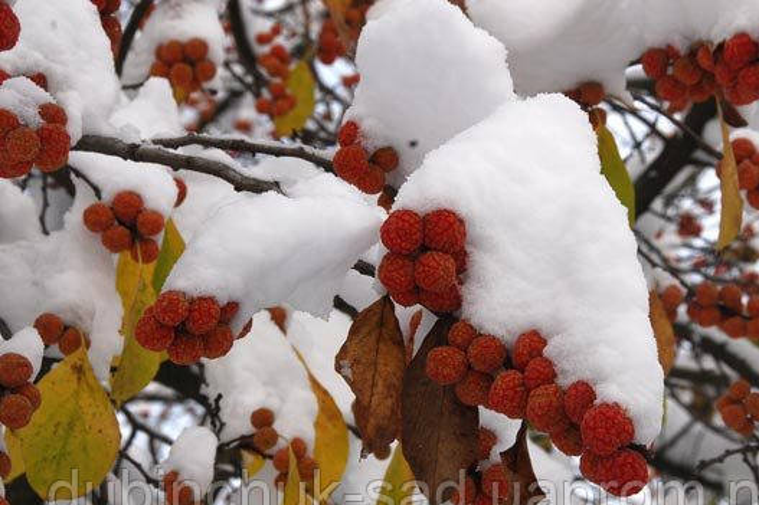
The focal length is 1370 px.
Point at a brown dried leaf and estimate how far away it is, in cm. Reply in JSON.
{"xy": [435, 425], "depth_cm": 59.7}
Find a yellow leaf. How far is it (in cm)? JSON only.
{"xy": [728, 190], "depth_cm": 76.1}
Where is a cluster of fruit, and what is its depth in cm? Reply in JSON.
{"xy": [542, 402], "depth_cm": 53.9}
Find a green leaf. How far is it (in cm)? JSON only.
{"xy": [69, 432], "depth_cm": 72.2}
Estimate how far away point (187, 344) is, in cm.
57.9
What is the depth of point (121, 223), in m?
0.85
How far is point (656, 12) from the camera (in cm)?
78.7
